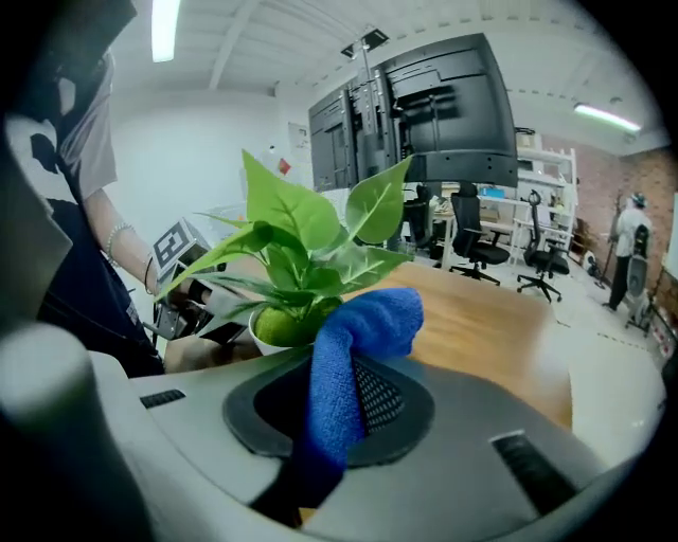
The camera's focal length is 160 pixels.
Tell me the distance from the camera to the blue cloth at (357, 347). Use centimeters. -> 9.9
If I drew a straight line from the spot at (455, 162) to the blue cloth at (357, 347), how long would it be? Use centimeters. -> 68.3
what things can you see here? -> potted plant, blue cloth, wooden table, big black screen, office chairs, shelves, people
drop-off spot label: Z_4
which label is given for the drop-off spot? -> Z_4
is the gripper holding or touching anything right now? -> yes, a fuzzy blue cloth is hanging in the gripper's opening.
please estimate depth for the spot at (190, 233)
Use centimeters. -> 15.9
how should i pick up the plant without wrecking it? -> hold it by the pot rather than the leaves, and keep it upright.
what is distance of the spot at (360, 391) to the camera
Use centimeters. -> 8.2
